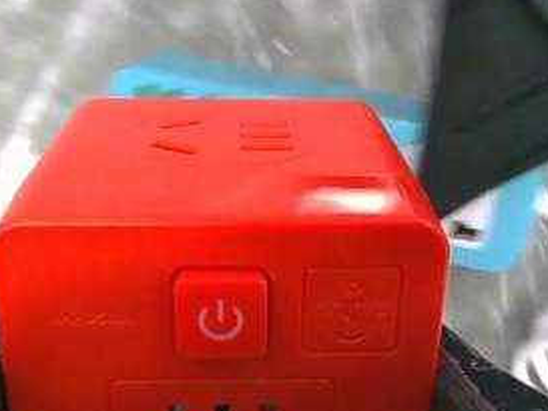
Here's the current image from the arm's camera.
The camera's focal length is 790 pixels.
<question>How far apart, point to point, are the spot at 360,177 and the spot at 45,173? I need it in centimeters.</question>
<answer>4.5 cm.</answer>
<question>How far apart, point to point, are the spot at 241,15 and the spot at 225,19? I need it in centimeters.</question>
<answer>0.7 cm.</answer>
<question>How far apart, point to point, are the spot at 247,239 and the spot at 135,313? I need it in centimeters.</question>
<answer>1.8 cm.</answer>
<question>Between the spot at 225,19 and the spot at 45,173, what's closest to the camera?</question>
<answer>The spot at 45,173.</answer>
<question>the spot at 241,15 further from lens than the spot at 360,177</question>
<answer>Yep.</answer>
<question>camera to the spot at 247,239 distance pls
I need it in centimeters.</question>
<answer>9.8 cm.</answer>
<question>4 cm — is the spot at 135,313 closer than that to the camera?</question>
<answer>Nope.</answer>
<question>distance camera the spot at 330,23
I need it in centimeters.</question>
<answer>35.0 cm.</answer>
